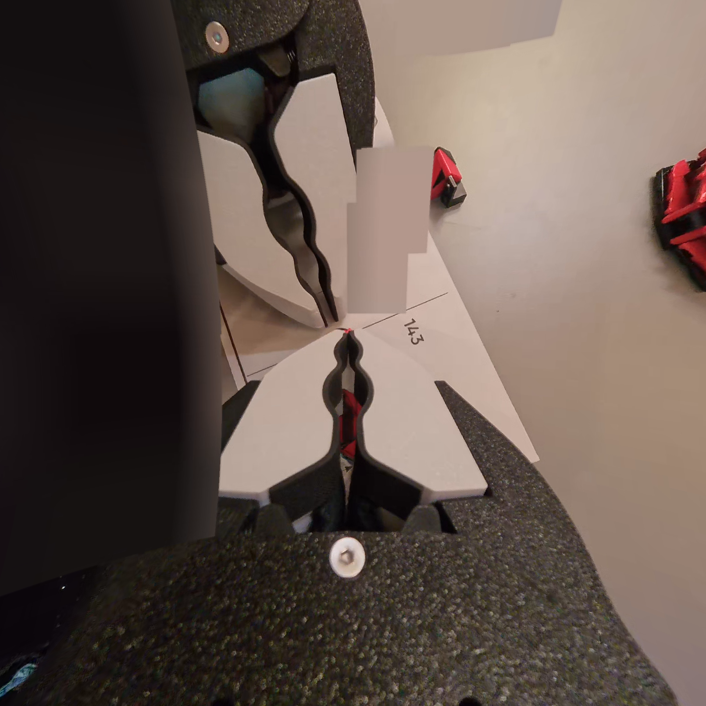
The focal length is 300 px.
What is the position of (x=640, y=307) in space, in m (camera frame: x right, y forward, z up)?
(0.139, 0.144, 0.022)

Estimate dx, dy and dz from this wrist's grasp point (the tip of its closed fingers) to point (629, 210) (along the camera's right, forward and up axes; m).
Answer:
(0.141, 0.005, 0.063)

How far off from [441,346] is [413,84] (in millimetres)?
152

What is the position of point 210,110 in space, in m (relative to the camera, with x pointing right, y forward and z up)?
(-0.050, 0.103, 0.084)

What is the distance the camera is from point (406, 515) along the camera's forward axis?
0.230 feet

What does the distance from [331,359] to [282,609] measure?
0.071 m

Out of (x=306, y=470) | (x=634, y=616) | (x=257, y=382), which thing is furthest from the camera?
(x=634, y=616)

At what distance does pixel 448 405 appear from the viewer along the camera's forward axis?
0.087 m

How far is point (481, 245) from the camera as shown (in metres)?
0.155

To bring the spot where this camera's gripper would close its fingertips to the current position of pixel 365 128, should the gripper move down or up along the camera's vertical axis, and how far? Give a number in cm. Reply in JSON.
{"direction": "up", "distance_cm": 7.3}

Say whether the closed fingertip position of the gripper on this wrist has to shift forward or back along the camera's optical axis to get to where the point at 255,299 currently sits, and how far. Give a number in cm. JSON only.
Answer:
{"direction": "forward", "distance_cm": 1.8}

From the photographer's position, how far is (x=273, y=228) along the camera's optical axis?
6.56 inches

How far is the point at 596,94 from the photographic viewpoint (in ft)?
0.518

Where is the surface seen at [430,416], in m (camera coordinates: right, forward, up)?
(0.022, 0.083, -0.018)

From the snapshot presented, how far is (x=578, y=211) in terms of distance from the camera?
5.98 inches

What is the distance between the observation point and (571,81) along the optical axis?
0.525 ft

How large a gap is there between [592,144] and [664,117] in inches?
1.46

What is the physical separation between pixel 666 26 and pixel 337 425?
0.270 metres

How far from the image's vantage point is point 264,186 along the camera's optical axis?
105 mm

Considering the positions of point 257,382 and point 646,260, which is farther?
point 646,260

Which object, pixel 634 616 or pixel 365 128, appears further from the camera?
pixel 634 616

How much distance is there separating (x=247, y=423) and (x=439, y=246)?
131mm

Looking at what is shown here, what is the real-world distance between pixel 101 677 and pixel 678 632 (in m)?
0.208

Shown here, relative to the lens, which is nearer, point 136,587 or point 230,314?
point 136,587

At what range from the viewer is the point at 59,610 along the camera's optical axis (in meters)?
0.179

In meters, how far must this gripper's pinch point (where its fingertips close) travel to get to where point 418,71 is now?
0.159

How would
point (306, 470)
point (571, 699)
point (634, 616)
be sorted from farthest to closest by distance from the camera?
point (634, 616)
point (306, 470)
point (571, 699)
